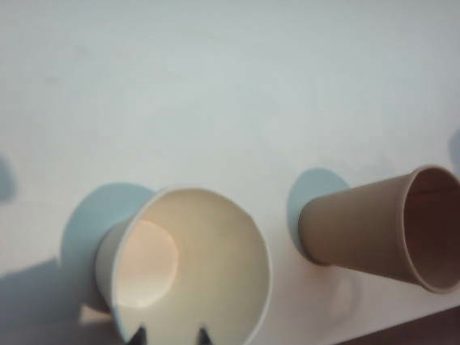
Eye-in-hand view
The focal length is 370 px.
**Question:** Say whether the arm needs to shift left or right to align with the tan cup at pixel column 392, row 228.
**Answer:** right

**Question:** Looking at this photo, what's the depth of the tan cup at pixel column 392, row 228? (Unit: inches)
**Answer:** about 7.9 inches

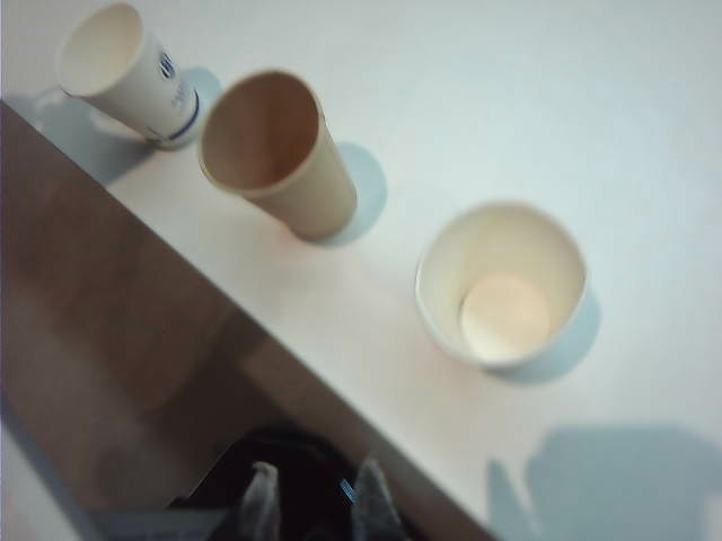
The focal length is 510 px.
**Question:** Say whether the arm needs to shift left or right to align with the tan cup at pixel column 266, row 149.
**Answer:** left

**Question:** Looking at this photo, what's the depth of the tan cup at pixel column 266, row 149? (Unit: inches)
**Answer:** about 13.2 inches

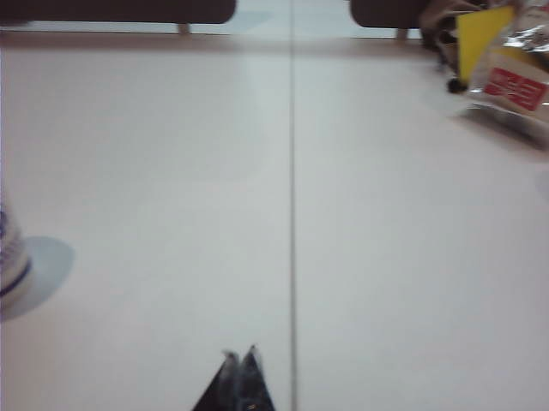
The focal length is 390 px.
**Question:** Say whether the arm needs to shift left or right to align with the plastic snack bag at pixel column 509, row 79.
**Answer:** right

**Question:** Looking at this photo, what's the depth of the plastic snack bag at pixel column 509, row 79? (Unit: inches)
**Answer:** about 16.5 inches

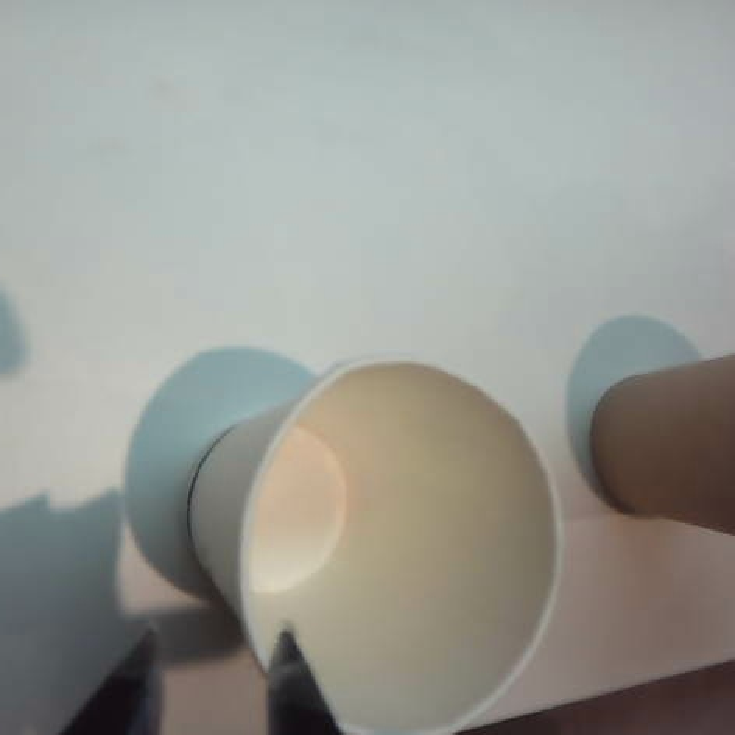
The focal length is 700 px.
**Question:** Say whether the arm needs to shift left or right to align with the tan cup at pixel column 681, row 435.
**Answer:** right

**Question:** Looking at this photo, what's the depth of the tan cup at pixel column 681, row 435? (Unit: inches)
**Answer:** about 8.8 inches

